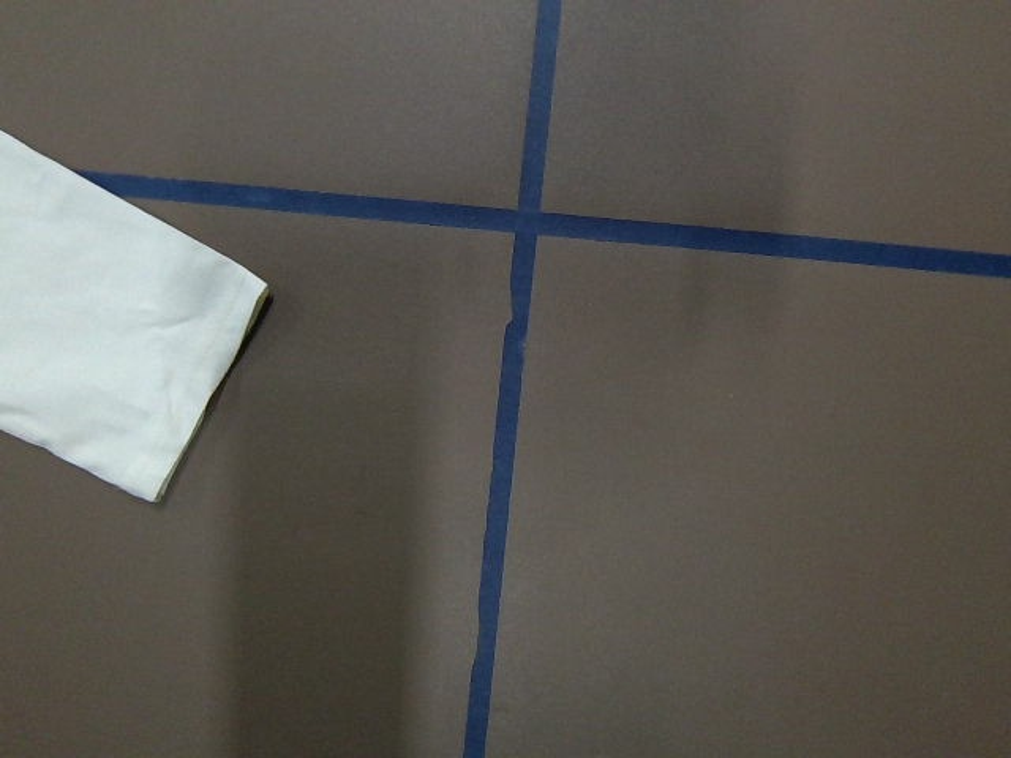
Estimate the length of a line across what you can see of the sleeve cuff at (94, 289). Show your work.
True size ≈ 12.0 cm
Endpoints: (16, 436), (137, 209)
Size in the image = √((137 − 16)² + (436 − 209)²) = 257 px
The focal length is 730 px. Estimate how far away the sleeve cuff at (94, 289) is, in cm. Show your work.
Depth = focal length × true size ÷ size in the image = 730 × 12.0 ÷ 257 = 34.1 cm
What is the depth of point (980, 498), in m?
0.325
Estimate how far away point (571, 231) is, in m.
0.323
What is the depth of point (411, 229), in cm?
32.5
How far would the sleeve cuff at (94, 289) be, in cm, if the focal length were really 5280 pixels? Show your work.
Depth = focal length × true size ÷ size in the image = 5280 × 12.0 ÷ 257 = 246.5 cm
